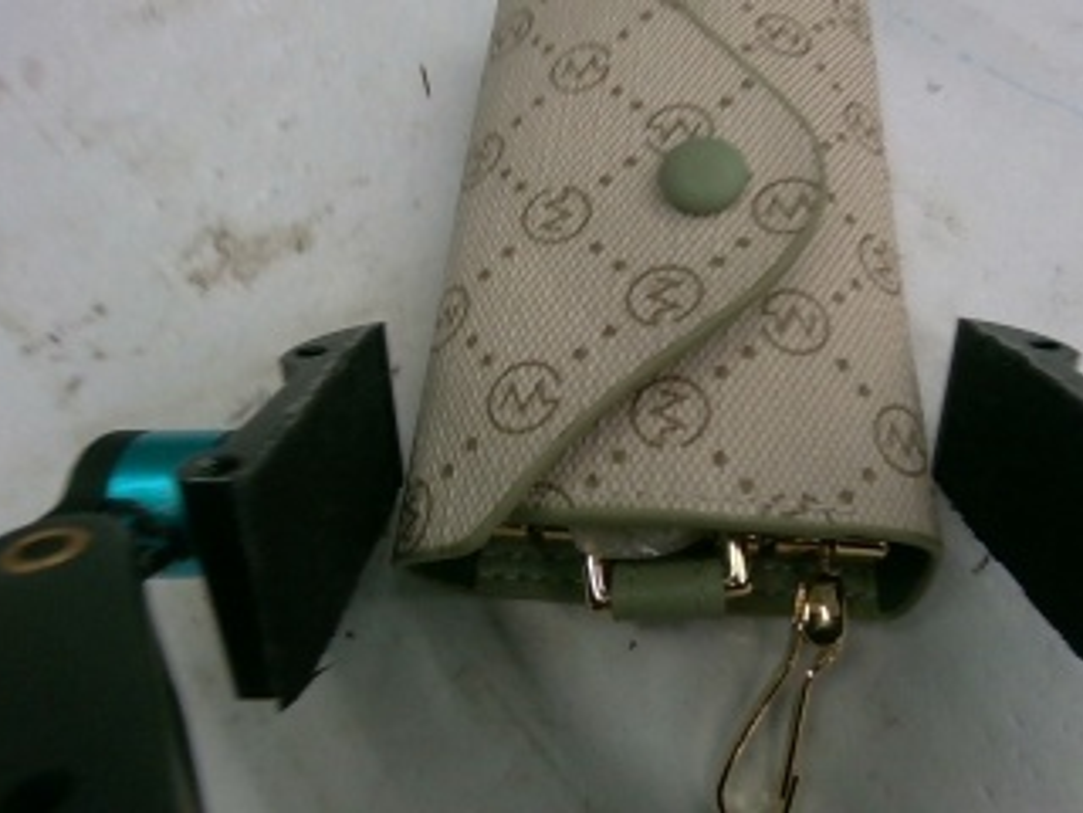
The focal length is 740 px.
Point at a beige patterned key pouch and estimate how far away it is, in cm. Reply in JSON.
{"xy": [671, 448], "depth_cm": 7.5}
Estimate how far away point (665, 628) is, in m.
0.093
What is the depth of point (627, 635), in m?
0.092
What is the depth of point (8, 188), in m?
0.129
